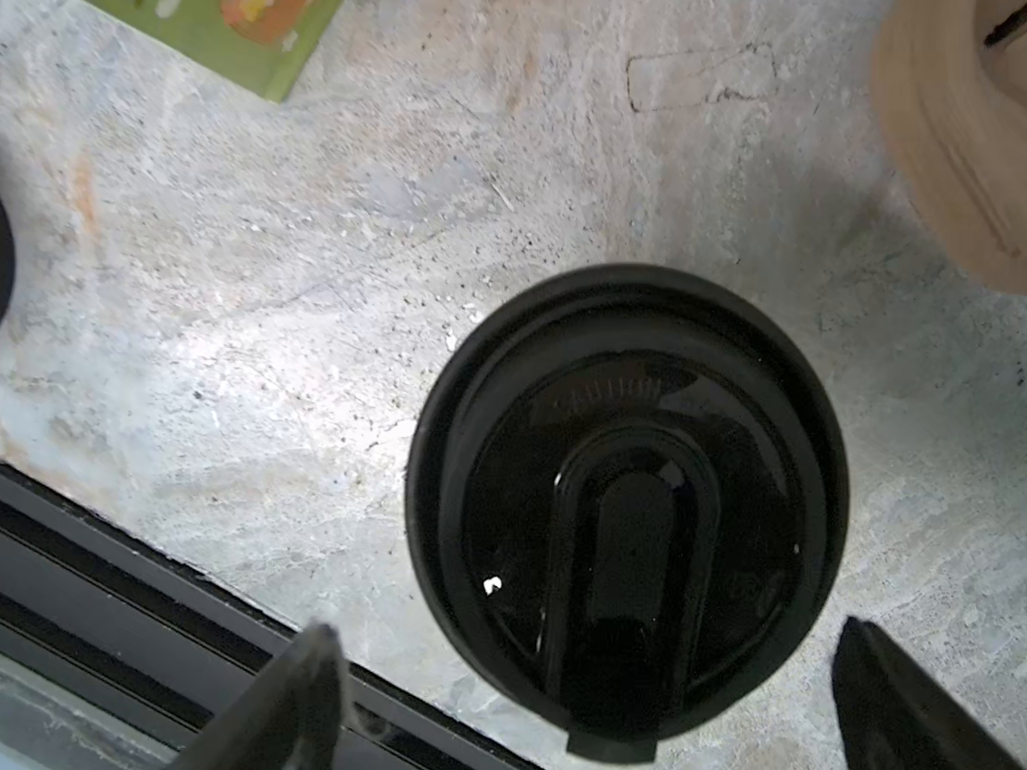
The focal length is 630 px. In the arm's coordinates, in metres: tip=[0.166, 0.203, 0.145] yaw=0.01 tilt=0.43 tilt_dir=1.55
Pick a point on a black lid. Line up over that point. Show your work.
Black lid: pixel (626, 470)
Spot straight below the gripper: (578, 591)
Offset right in the image ≈ 0.008 m
Offset up in the image ≈ 0.022 m
Image right, in the arm's axes = (cos(yaw), sin(yaw)) = (cos(0.01), sin(0.01)) = (1.000, 0.010)
Image up, in the arm's axes = (-sin(yaw), cos(yaw)) = (-0.010, 1.000)
Move = offset right * image right + offset up * image up = 0.008 * (1.000, 0.010) + 0.022 * (-0.010, 1.000) = (0.008, 0.022) m
Goal = tip + move = (0.166, 0.203) + (0.008, 0.022) = (0.174, 0.225) m
Length of the move = sqrt(0.008^2 + 0.022^2) = 0.023 m
Lined up to begin with (within 0.02 m)? 0.023 >= 0.02, so no
